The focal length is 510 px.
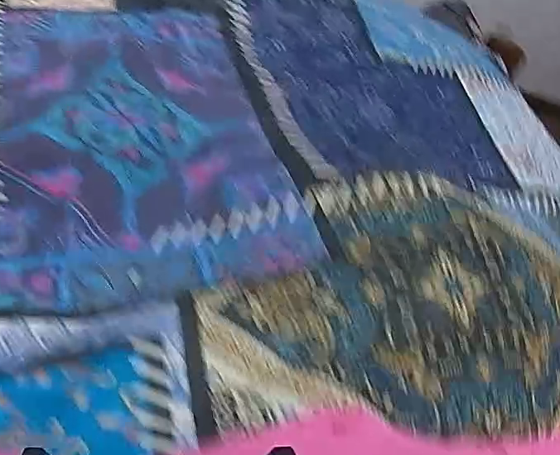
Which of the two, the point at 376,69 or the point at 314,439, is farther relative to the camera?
the point at 376,69

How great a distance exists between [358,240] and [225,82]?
0.18 meters

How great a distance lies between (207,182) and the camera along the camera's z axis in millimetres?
294

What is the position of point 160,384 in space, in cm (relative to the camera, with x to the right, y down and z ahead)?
(-4.1, 5.4, 16.6)

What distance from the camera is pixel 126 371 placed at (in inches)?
6.61

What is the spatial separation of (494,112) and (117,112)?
1.111 ft

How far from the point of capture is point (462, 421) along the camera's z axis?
0.590ft

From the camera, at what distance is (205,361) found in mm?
176

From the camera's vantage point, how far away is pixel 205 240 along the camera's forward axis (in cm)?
25.7

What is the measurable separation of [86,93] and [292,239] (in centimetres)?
17.0

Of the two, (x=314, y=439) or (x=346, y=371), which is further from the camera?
(x=346, y=371)

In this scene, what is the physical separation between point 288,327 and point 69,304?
102 millimetres

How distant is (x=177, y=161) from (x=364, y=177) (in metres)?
0.11

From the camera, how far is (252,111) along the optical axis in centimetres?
34.7

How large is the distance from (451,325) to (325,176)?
115 millimetres

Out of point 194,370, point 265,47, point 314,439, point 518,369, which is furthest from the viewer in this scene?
point 265,47

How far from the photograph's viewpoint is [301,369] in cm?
18.0

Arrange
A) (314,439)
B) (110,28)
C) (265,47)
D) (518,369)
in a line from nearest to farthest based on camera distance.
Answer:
(314,439) < (518,369) < (110,28) < (265,47)

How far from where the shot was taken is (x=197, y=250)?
0.25 m

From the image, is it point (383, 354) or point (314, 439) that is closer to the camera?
point (314, 439)

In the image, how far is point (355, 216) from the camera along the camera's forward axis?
0.26 metres

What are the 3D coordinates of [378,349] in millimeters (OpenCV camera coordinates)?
(40, 45, 192)

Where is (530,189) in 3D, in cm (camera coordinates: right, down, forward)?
(21.1, -4.1, 39.0)
